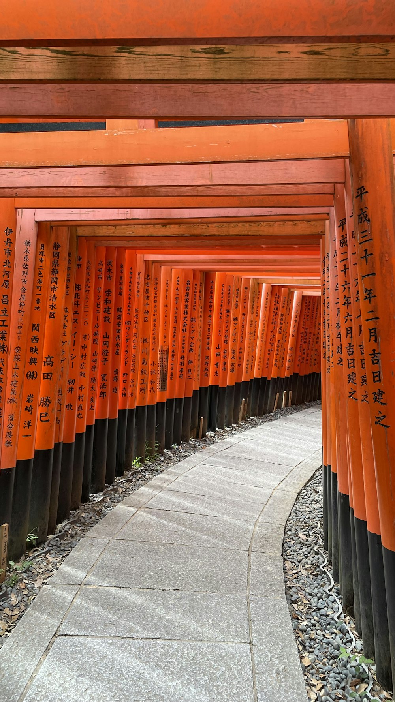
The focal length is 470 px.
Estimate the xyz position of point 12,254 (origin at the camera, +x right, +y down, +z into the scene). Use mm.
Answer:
(-1630, -845, 4098)

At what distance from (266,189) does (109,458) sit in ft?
14.7

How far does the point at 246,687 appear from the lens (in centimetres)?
265

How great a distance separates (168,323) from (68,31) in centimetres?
674

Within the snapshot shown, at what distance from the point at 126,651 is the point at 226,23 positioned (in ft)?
10.9

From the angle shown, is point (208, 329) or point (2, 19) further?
point (208, 329)

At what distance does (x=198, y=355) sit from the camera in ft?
30.8

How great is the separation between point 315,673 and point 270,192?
3.32 m

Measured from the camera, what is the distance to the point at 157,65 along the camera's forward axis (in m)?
1.81

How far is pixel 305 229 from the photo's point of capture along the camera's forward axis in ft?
16.2

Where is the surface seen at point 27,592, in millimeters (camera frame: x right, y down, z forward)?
(-1394, 1982, 3832)

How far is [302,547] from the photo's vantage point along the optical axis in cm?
477

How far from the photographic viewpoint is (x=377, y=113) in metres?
2.11

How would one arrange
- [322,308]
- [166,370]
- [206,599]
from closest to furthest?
[206,599]
[322,308]
[166,370]

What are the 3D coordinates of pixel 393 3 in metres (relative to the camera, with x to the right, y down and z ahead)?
(0.64, -1.14, 1.53)

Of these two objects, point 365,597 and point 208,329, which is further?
point 208,329

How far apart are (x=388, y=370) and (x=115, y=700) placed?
7.67 ft

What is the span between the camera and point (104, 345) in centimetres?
635

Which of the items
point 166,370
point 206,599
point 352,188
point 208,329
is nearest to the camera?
point 352,188

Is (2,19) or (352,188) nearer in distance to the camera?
(2,19)

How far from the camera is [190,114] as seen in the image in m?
2.16

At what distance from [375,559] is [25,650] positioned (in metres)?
2.25

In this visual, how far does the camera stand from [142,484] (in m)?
6.67
